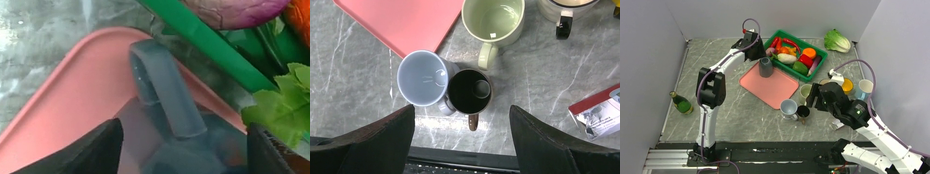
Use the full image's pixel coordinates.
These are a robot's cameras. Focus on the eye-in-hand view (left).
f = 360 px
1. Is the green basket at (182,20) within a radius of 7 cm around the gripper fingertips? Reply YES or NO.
YES
